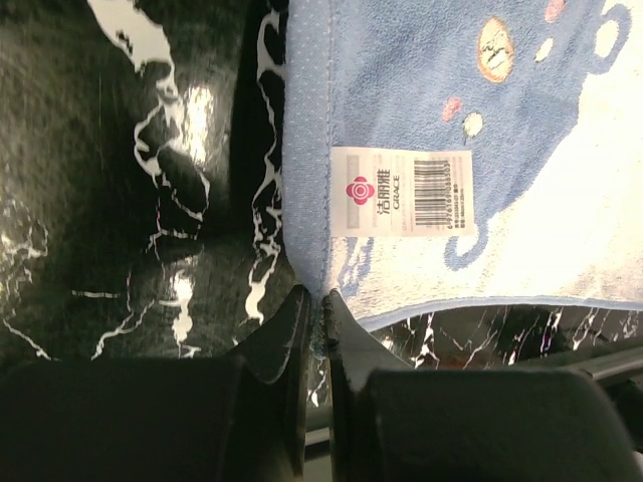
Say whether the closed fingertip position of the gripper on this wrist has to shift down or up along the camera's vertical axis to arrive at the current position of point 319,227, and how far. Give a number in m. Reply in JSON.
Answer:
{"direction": "up", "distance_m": 0.026}

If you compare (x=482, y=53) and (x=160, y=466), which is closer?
(x=160, y=466)

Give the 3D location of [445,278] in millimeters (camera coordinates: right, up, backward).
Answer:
(73, -20, -233)

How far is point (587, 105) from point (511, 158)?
69mm

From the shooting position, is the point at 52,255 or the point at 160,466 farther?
the point at 52,255

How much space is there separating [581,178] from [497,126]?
9.6 centimetres

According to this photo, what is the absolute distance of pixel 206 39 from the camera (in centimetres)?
13.4

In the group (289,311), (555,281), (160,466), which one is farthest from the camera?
(555,281)

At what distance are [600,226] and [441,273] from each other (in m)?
0.164

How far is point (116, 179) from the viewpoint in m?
0.137

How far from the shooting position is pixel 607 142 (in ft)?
0.865

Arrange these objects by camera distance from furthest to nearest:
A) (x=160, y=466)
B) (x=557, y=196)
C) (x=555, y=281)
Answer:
(x=555, y=281) → (x=557, y=196) → (x=160, y=466)

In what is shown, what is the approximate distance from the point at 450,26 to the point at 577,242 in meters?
0.200

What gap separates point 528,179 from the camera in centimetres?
24.1

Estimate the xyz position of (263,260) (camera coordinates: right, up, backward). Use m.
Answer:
(-0.027, -0.007, -0.178)

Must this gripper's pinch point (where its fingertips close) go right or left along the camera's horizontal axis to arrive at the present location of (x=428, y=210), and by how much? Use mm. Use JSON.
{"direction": "right", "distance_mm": 59}

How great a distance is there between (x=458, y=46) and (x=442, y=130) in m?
0.038

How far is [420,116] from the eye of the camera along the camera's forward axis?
0.618ft

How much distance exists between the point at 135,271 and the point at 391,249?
0.124 metres

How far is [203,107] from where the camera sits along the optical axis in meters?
0.142

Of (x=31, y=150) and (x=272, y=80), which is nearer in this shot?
(x=31, y=150)

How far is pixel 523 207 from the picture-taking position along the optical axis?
24.7cm

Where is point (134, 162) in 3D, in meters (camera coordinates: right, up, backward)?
(-0.067, 0.029, -0.138)

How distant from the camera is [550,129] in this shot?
23.4cm

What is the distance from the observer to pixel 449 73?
186 mm

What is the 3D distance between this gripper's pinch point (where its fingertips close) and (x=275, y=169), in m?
0.056

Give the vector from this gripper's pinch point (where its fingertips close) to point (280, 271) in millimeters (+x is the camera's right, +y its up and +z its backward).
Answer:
(-18, 7, -36)
